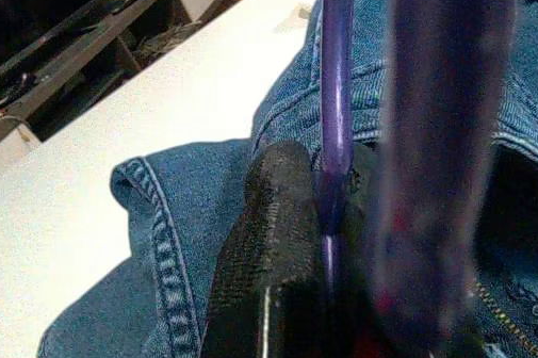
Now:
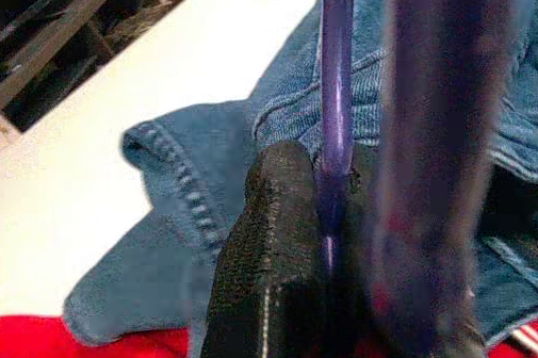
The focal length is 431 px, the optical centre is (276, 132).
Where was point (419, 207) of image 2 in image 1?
on the gripper
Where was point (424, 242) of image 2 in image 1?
on the gripper
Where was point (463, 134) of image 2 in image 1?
on the gripper
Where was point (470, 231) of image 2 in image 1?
on the gripper
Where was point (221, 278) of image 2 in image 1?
on the gripper
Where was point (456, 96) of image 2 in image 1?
on the gripper
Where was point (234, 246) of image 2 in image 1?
on the gripper
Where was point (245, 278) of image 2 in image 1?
on the gripper
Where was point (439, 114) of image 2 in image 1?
on the gripper
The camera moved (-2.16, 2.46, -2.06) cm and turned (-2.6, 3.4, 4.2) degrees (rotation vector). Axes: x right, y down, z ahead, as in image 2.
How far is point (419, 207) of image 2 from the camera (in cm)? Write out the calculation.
Match in image 1: it moves with the camera, so can't triangulate
Estimated depth: about 6.2 cm
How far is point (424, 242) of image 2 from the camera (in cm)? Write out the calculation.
Match in image 1: it moves with the camera, so can't triangulate
Estimated depth: about 6.2 cm
